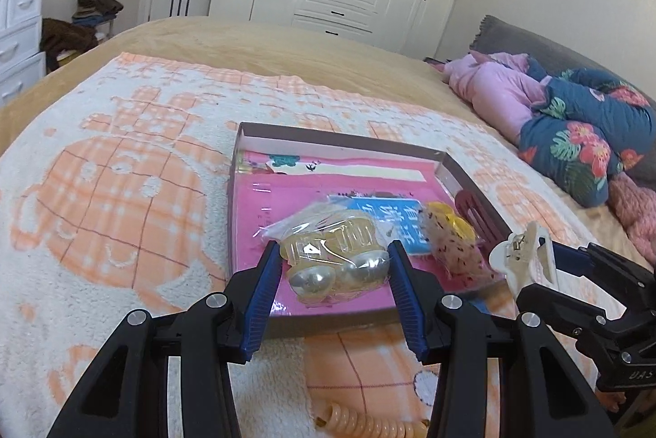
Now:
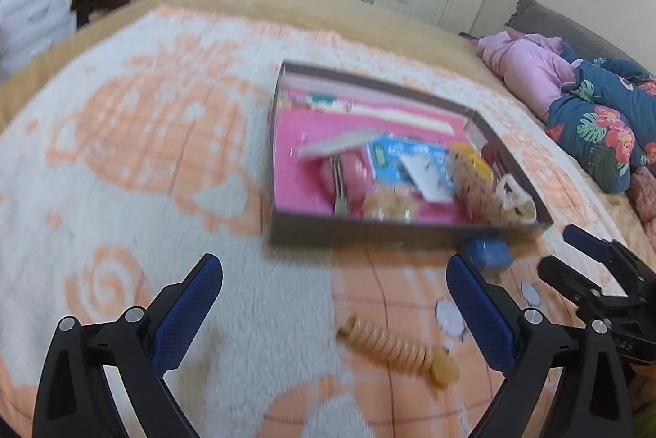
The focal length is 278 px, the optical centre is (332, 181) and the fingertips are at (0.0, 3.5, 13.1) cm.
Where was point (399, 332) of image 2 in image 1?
[378, 414]
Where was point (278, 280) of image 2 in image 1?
[250, 377]
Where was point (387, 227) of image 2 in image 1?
[357, 314]
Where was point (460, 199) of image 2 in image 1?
[437, 259]
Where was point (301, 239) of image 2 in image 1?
[270, 333]
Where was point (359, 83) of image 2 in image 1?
[322, 138]
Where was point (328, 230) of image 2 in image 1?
[297, 323]
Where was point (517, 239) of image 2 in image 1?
[497, 291]
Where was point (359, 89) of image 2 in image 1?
[323, 145]
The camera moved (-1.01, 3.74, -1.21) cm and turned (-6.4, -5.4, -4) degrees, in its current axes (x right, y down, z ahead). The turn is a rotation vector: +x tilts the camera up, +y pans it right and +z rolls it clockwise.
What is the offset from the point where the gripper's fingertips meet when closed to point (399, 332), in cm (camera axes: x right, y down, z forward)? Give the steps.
Same point in image 1: (378, 414)
Lens distortion: too large to triangulate
Depth by eye ≈ 15.3 cm
Right of the camera ≈ 4.2 cm
Down from the camera ≈ 9.5 cm
From the fingertips = (right, down, depth) - fingertips = (4.2, 9.5, 15.3) - (0.0, 3.5, 13.1) = (4.2, 6.0, 2.2) cm
Would closing now pinch that exact spot? no
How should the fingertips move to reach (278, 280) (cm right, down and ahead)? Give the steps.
Same point in image 1: (250, 377)
Lens distortion: too large to triangulate
Depth by eye ≈ 16.0 cm
Right of the camera ≈ -3.3 cm
Down from the camera ≈ 6.0 cm
From the fingertips = (right, down, depth) - fingertips = (-3.3, 6.0, 16.0) - (0.0, 3.5, 13.1) = (-3.3, 2.5, 2.9) cm
Would closing now pinch that exact spot? no
